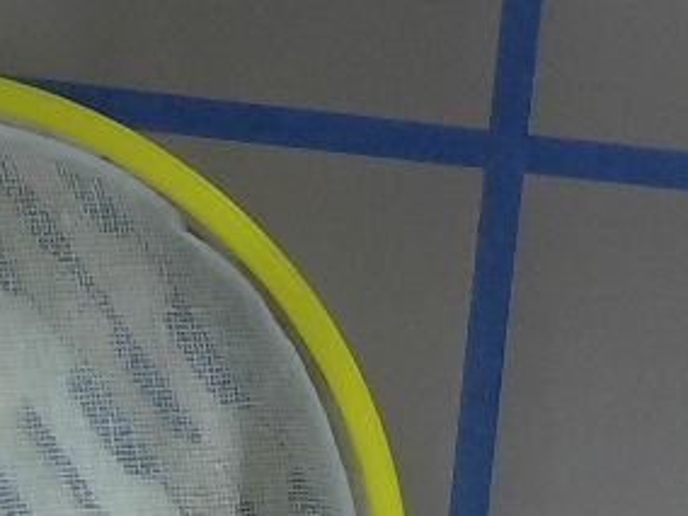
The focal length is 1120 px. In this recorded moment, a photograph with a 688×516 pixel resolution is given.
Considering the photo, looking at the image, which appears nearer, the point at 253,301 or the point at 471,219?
the point at 253,301

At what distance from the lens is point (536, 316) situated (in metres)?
0.293

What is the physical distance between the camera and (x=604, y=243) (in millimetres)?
297

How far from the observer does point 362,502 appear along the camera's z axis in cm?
23.4

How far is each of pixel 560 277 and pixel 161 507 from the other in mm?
117

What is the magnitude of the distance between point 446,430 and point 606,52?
104mm

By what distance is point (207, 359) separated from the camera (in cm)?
25.3

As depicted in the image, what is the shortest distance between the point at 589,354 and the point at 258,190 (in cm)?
9.4

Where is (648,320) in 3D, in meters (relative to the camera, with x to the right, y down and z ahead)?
(0.076, 0.017, 0.298)

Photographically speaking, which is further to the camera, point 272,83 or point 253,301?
point 272,83

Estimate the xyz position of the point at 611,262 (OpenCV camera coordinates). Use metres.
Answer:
(0.067, 0.002, 0.297)

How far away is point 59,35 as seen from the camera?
0.910ft

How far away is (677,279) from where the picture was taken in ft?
0.984

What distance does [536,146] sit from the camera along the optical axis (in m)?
0.296

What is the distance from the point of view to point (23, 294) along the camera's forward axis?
0.815ft

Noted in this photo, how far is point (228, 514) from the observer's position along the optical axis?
25.3 cm

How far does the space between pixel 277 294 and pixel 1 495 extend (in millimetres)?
85

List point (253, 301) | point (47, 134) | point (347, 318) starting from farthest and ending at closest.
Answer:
point (347, 318) → point (253, 301) → point (47, 134)

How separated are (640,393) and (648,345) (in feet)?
0.041

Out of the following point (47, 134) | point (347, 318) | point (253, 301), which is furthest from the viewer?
point (347, 318)

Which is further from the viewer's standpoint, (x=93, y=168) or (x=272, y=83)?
(x=272, y=83)

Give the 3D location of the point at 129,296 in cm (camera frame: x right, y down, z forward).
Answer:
(-4.8, 0.9, 25.1)

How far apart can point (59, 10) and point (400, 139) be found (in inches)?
3.59
